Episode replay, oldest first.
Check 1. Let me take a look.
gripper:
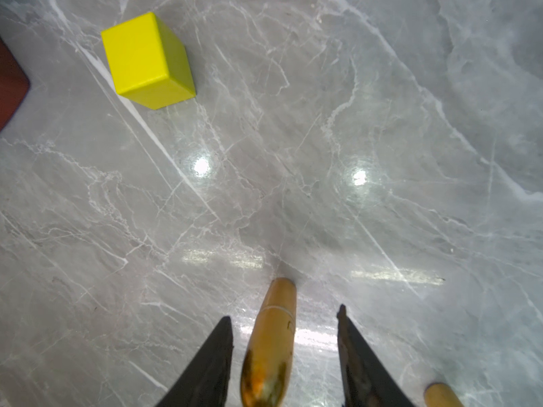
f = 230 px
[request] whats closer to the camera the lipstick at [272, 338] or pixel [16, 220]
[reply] The lipstick at [272, 338]
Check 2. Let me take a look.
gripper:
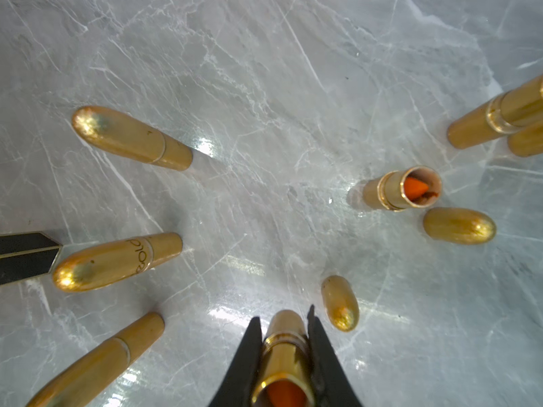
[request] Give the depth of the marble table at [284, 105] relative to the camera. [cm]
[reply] Approximately 15.7 centimetres
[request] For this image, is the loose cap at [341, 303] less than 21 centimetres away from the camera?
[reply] Yep
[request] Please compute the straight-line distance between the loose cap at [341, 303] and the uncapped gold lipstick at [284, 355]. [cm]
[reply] Approximately 5.7 centimetres
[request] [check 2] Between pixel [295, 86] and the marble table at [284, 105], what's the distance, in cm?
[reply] Approximately 1.5 centimetres
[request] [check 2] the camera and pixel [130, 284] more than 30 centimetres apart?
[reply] Nope
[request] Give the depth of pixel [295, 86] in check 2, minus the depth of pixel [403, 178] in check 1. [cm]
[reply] 2.8 centimetres
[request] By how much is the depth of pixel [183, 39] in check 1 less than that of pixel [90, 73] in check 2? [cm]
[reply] 3.9 centimetres
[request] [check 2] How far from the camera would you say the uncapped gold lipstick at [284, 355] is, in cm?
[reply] Approximately 7.2 centimetres
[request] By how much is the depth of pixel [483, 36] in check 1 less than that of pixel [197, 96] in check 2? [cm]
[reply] 5.2 centimetres
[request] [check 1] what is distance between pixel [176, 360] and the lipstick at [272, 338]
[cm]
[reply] Approximately 10.9 centimetres
